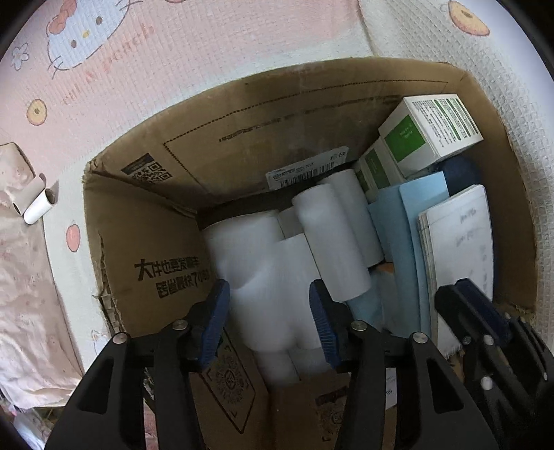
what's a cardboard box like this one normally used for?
it's used for storing or shipping things.

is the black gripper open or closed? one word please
open

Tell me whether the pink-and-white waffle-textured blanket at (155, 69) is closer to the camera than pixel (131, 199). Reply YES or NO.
NO.

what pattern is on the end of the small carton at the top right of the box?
green stripes

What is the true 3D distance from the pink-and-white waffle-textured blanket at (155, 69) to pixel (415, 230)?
39 cm.

